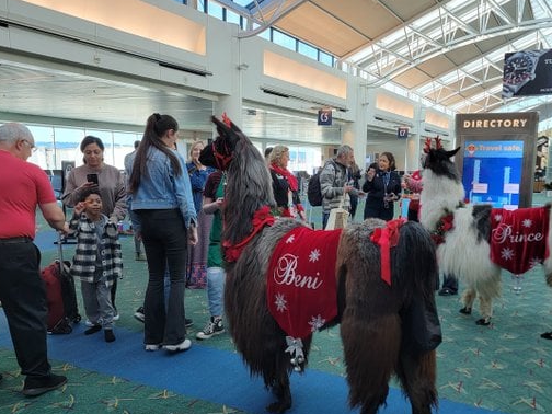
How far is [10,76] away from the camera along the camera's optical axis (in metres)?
9.96

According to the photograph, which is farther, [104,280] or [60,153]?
[60,153]

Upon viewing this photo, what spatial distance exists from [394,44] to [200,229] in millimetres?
16340

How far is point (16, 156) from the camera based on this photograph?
2460 mm

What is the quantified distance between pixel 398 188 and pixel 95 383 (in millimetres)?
3955

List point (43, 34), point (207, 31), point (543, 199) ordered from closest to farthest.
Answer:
1. point (43, 34)
2. point (207, 31)
3. point (543, 199)

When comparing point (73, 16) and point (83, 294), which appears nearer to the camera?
point (83, 294)

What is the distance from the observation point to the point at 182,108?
49.0ft

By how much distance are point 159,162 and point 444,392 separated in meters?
2.30

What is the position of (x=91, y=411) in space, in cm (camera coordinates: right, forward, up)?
(-100, 234, -112)

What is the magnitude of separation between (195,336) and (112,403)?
100cm

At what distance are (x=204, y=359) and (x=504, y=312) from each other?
2.81 meters

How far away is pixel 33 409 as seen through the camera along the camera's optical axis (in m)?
2.38

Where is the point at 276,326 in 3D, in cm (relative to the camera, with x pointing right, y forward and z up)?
(1, 207, -60)

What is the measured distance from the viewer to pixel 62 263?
3.54 meters

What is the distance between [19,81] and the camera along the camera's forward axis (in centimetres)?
1058

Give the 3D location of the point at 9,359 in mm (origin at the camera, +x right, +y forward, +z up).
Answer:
(-1832, 3029, -1062)

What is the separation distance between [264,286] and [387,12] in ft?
49.2

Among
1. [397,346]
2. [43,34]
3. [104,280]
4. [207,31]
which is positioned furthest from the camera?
[207,31]

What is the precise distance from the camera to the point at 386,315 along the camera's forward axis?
171 cm

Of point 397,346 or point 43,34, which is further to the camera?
point 43,34

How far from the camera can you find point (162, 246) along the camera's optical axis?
2972 millimetres

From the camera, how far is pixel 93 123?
20.3m
